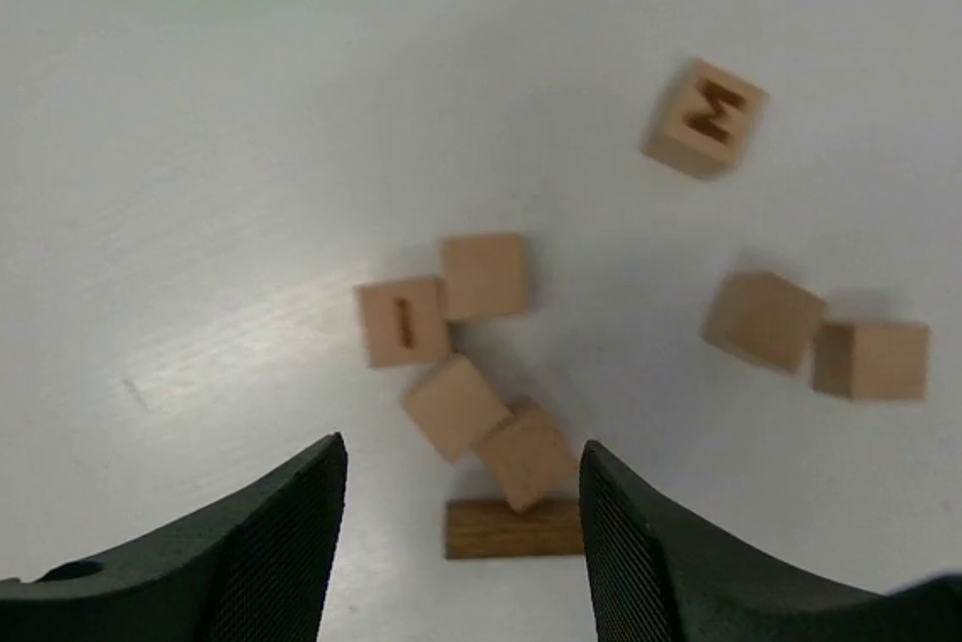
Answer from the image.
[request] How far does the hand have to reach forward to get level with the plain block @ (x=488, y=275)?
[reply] 98mm
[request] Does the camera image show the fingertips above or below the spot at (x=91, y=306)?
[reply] below
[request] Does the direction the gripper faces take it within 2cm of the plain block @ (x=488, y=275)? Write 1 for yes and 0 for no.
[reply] 0
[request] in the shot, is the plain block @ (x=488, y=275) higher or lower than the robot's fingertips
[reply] higher
